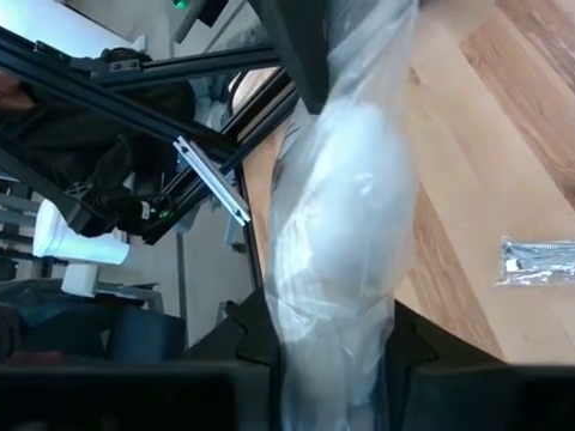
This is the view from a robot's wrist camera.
Q: Identify whichever of the surface at <322, 374> and the silvery tube at <570, 259> lies farther from the camera. Tell me briefly.
A: It would be the silvery tube at <570, 259>.
Q: Identify whichever of the surface at <122, 278> and the surface at <518, 280> lies farther from the camera. Tell me briefly.
A: It would be the surface at <122, 278>.
Q: Identify whichever of the surface at <527, 37> and the surface at <248, 82> lies farther from the camera. Tell me briefly.
A: It would be the surface at <248, 82>.
